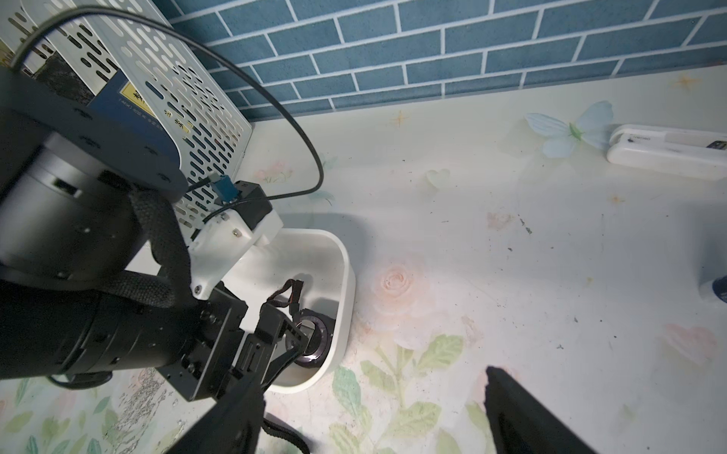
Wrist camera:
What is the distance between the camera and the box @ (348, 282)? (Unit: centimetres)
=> 28.7
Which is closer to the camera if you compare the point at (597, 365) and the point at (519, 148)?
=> point at (597, 365)
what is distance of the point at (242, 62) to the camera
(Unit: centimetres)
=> 47.0
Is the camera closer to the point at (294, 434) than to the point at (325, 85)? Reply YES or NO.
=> YES
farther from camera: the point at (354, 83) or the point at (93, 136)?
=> point at (354, 83)
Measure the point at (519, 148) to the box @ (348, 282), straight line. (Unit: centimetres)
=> 30.3
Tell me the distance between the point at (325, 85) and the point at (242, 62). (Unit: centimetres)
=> 15.3
